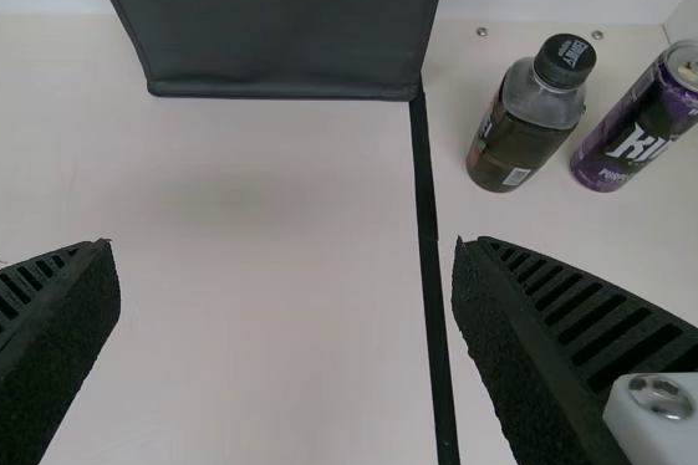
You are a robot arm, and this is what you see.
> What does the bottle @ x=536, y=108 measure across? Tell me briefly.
The real width of the bottle @ x=536, y=108 is roughly 0.067 metres.
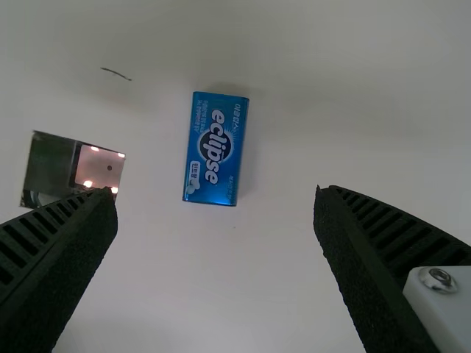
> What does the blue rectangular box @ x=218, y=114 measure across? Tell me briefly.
The real width of the blue rectangular box @ x=218, y=114 is roughly 0.035 metres.
